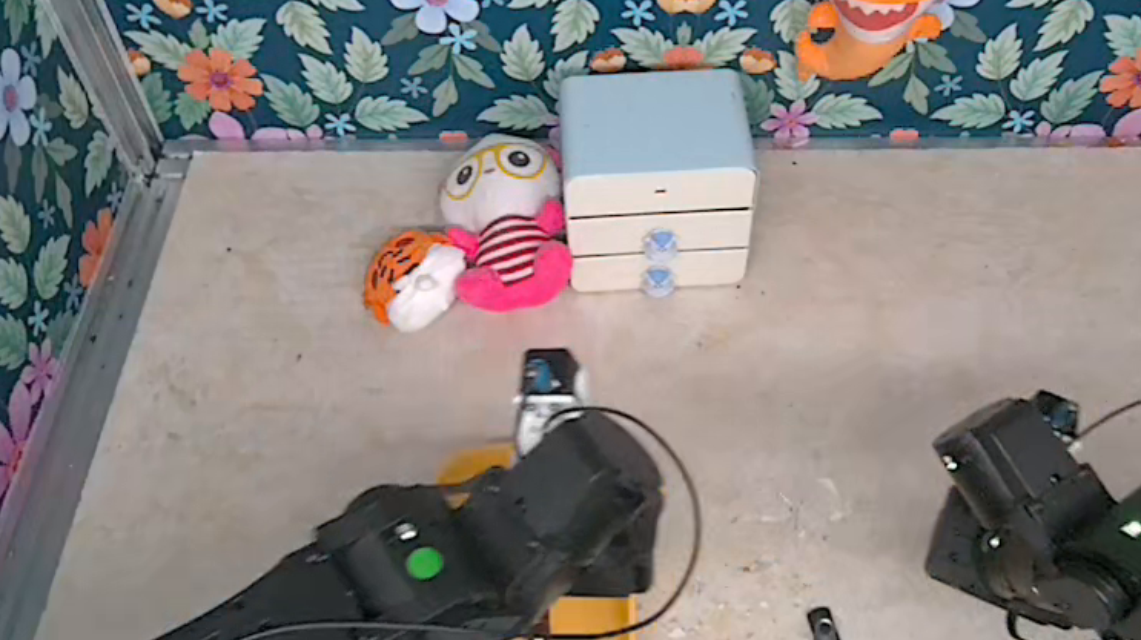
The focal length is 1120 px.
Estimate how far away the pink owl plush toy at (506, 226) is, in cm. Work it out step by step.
Endpoints: (506, 135), (506, 318)
Physical size ≈ 18.5 cm
Size in pixels = 318 − 135 = 183 px
Depth = focal length × physical size ÷ size in pixels = 1120 × 18.5 ÷ 183 = 113.2 cm
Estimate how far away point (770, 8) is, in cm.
114.2
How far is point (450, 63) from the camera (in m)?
1.187
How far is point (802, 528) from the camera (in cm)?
94.9
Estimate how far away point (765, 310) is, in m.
1.098
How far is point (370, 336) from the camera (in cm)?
105.6
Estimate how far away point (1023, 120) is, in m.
1.250
